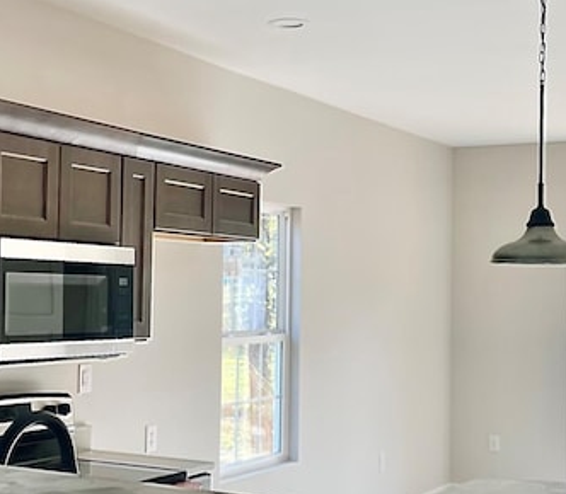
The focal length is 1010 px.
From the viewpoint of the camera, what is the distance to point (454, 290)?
767cm

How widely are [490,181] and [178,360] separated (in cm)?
371

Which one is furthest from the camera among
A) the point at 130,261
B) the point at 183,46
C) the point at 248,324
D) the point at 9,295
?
the point at 248,324

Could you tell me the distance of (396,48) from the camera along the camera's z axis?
4543mm

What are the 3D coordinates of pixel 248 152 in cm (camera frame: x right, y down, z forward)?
(-18, -48, 515)

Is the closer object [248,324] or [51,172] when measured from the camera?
[51,172]

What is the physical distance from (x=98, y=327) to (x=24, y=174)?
0.63 m

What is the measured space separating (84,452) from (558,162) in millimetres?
4643

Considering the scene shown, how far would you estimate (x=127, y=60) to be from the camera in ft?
14.1

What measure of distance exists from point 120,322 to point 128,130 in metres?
0.84

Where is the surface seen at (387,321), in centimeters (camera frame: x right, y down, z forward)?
(69, 49, 665)

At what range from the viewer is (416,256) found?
23.3 ft

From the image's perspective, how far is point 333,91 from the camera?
18.1ft

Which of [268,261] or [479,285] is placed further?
[479,285]

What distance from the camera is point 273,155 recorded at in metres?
5.37

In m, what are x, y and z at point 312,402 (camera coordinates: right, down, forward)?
(0.17, 0.89, 5.74)

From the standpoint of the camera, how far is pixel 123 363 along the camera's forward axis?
425cm

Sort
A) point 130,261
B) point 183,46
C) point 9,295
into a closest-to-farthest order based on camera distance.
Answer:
1. point 9,295
2. point 130,261
3. point 183,46

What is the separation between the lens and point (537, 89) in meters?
5.40

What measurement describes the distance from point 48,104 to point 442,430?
4.62m

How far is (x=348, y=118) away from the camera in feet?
20.2

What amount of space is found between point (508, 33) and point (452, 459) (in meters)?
4.19

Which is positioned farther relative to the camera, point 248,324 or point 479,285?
point 479,285
